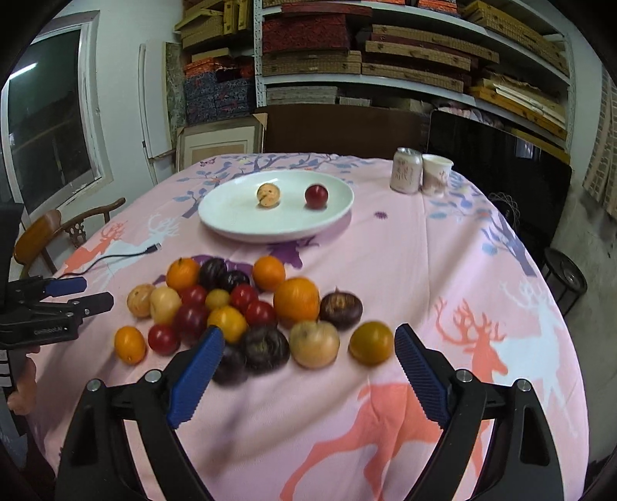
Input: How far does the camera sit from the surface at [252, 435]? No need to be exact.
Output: 0.14 meters.
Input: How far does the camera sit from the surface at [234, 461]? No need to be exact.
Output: 0.12 meters.
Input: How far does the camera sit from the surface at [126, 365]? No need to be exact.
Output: 0.17 meters.
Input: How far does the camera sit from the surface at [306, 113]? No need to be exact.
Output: 1.07 meters.
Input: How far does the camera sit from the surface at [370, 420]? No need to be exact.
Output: 0.15 meters.
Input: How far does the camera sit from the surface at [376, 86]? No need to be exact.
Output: 0.99 meters.
